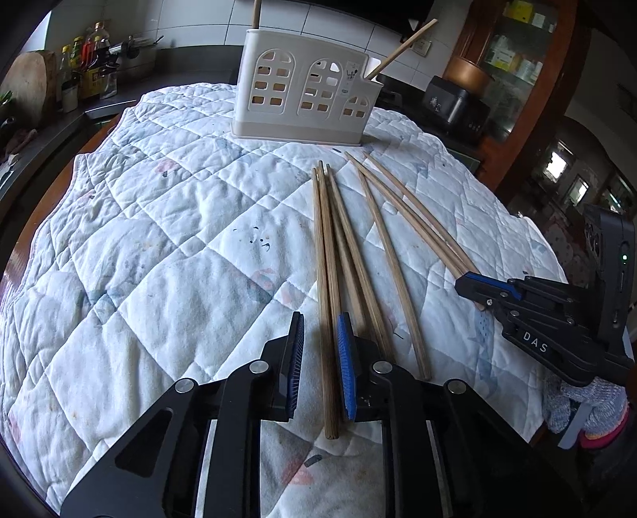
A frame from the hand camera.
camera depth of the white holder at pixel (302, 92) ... 0.247 m
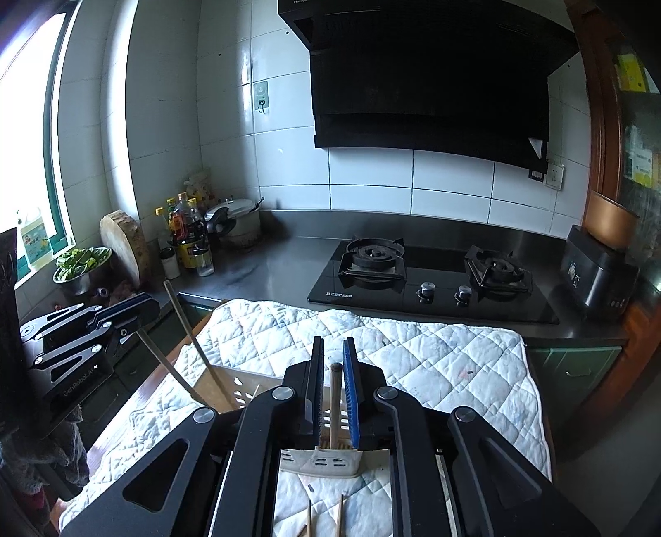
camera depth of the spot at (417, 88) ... 0.621 m
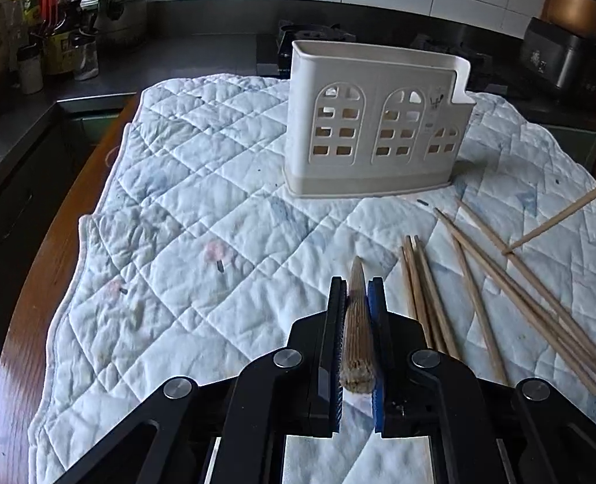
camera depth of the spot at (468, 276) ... 0.281 m
